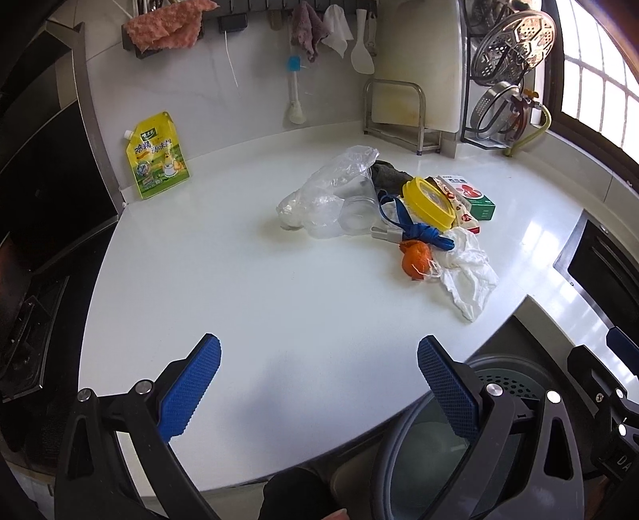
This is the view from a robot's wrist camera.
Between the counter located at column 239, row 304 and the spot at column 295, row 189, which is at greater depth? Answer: the spot at column 295, row 189
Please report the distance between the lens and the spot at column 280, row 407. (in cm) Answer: around 15.0 centimetres
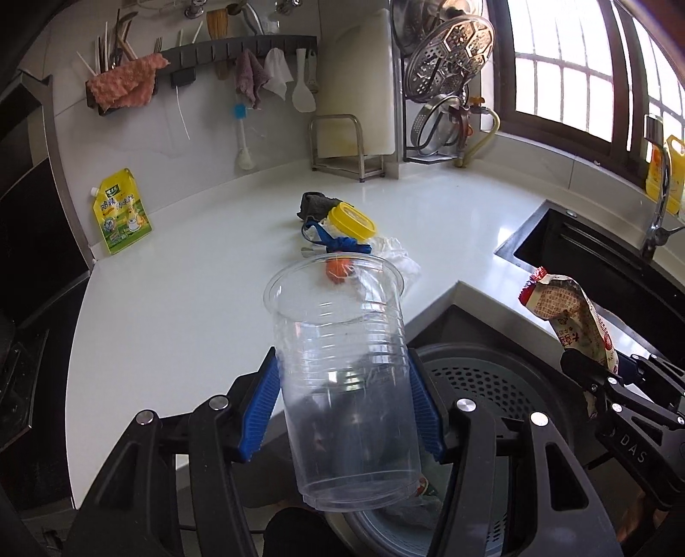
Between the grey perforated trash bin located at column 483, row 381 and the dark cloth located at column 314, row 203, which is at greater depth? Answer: the dark cloth
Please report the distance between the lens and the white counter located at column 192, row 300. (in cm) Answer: around 28.9 centimetres
